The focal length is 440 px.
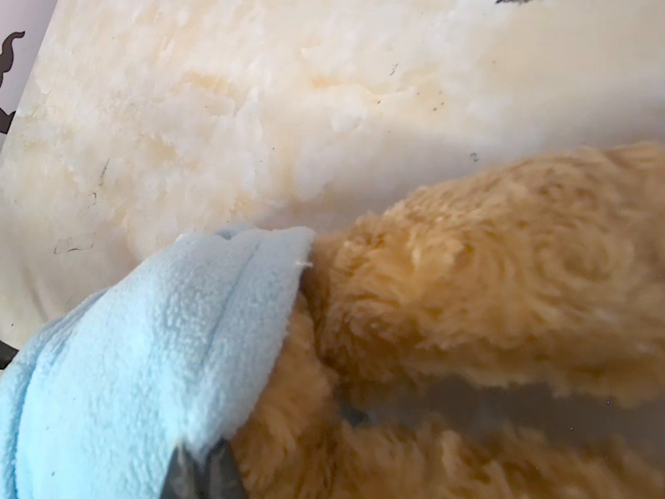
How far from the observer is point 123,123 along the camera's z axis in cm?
32.3

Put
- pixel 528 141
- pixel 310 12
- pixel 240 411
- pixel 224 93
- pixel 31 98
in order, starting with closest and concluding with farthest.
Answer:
pixel 240 411 → pixel 528 141 → pixel 310 12 → pixel 224 93 → pixel 31 98

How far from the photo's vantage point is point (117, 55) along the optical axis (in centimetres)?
35.0

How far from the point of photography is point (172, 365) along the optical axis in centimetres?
8.9

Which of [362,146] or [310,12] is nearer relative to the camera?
[362,146]

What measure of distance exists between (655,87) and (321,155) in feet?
0.371

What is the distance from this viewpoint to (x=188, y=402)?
86mm

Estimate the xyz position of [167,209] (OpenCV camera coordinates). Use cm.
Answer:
(-10.8, -2.5, 27.3)

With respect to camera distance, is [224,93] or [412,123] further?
[224,93]

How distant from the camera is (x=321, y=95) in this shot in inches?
8.83

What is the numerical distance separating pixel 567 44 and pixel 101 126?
0.325 meters

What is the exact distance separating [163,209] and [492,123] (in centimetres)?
19.2

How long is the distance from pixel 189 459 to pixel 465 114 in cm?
15.5

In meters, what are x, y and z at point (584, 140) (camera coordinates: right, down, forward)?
(0.076, -0.034, 0.168)

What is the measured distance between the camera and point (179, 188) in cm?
27.0

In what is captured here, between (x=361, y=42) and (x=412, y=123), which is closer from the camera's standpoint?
(x=412, y=123)

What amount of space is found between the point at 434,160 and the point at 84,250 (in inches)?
10.71

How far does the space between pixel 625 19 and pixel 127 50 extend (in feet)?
1.082

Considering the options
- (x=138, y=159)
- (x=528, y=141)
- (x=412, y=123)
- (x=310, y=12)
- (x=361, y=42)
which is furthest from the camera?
(x=138, y=159)

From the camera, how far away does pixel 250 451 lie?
101mm

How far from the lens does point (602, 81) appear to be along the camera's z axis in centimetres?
16.9

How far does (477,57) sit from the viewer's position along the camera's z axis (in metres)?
0.190

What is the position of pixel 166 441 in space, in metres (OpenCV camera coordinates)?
(-0.033, 0.036, 0.085)
